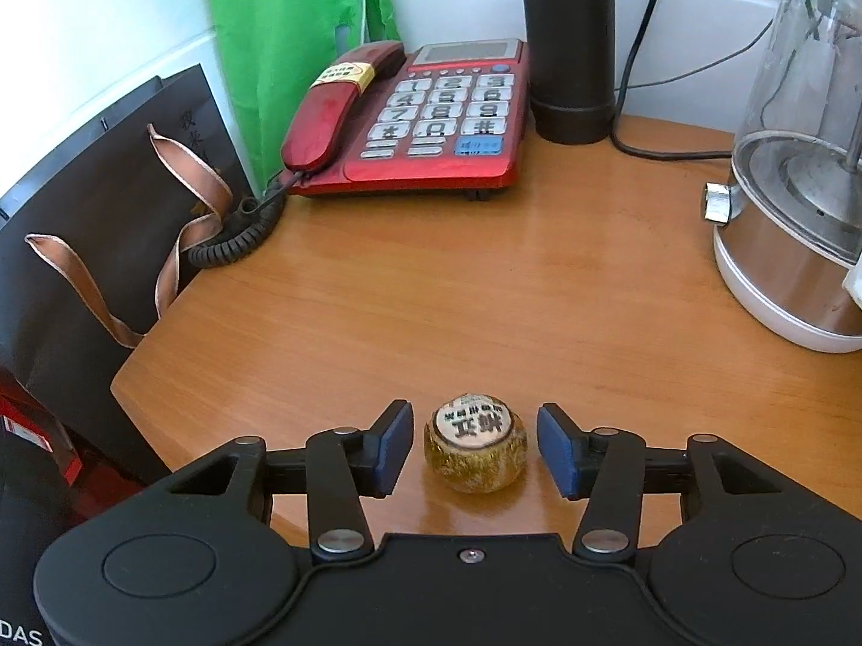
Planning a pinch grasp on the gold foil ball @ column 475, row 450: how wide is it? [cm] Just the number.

3.9

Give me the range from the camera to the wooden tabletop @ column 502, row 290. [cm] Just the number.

25.4

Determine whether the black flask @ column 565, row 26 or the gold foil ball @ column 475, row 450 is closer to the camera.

gold foil ball

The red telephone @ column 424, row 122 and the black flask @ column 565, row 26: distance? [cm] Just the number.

13.2

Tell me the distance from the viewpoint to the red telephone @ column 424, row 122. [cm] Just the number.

31.6

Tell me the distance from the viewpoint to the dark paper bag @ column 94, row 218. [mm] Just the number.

225

